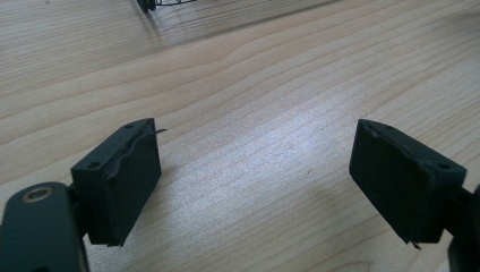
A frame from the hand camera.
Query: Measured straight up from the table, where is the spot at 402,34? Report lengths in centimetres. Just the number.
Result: 0.0
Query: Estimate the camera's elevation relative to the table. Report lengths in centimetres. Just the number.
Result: 10.7
